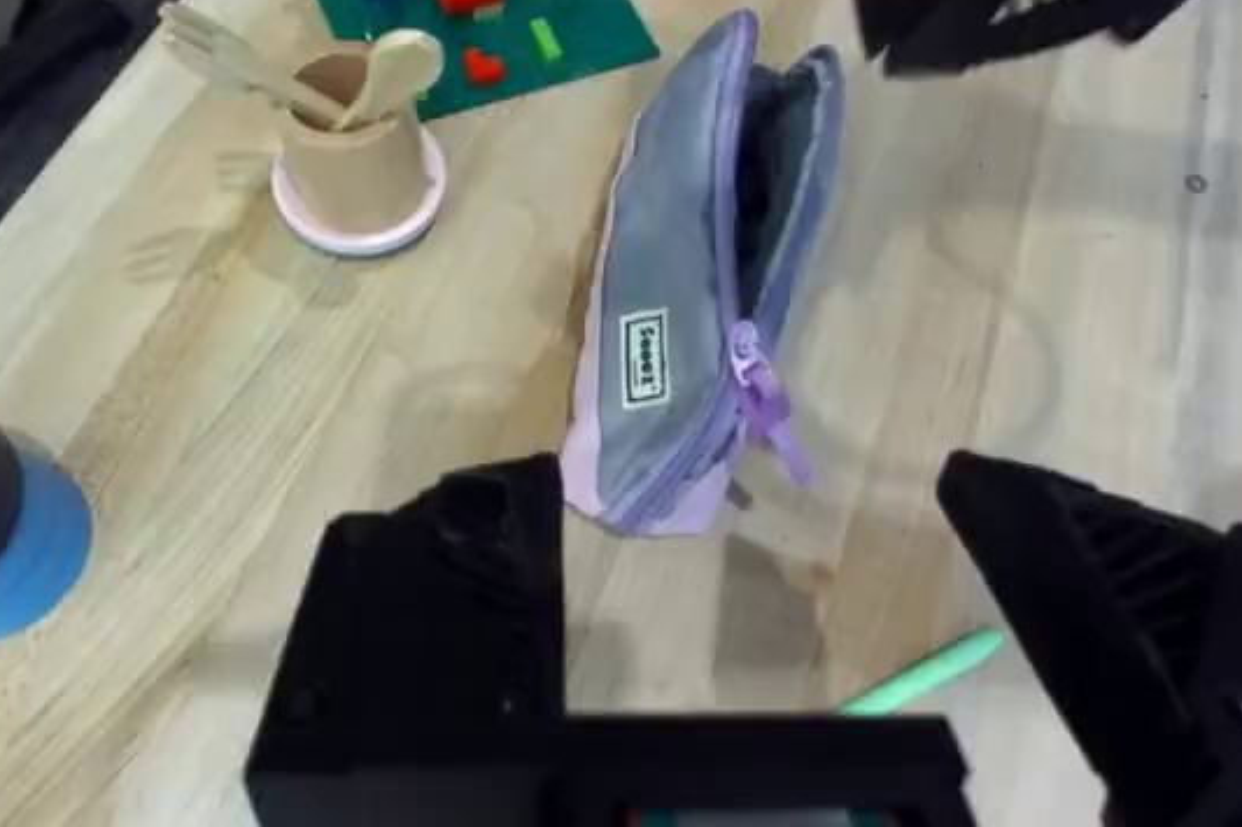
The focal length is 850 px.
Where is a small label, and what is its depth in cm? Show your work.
Location: (641, 327)
Opposite edges: (644, 313), (647, 407)
Span in pixels = sqrt((647 - 644)^2 + (407 - 313)^2) = 94 px
Physical span ≈ 3.7 cm
Distance from the camera = focal length * physical span / span in pixels = 850 * 3.7 / 94 = 33.5 cm
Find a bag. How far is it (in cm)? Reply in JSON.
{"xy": [723, 182], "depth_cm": 31.0}
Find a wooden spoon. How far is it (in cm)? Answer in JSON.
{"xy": [404, 73], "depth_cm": 30.9}
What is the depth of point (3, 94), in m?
1.336
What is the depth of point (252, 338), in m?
0.378
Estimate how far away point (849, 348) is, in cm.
40.8
